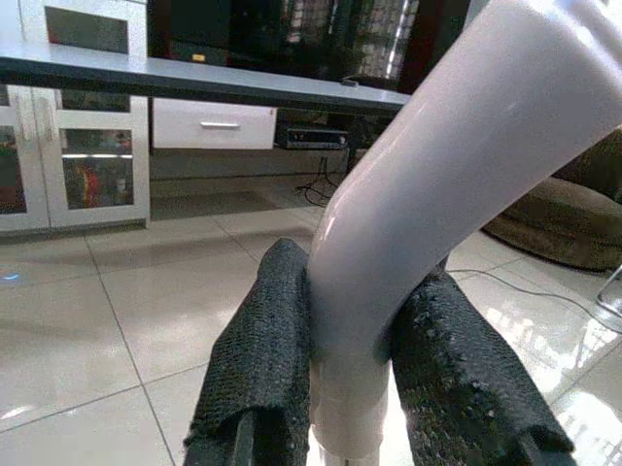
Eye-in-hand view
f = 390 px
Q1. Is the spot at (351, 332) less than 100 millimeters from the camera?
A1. yes

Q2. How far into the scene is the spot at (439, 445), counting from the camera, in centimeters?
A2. Approximately 6.0 centimeters.

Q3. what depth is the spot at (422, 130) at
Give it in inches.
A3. Roughly 2.5 inches from the viewpoint.

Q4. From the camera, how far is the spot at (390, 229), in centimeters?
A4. 6.7 centimeters or so.

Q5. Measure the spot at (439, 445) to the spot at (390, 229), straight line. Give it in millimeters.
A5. I'd say 34 millimeters.

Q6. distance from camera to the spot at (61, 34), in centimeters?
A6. Looks like 115.2 centimeters.

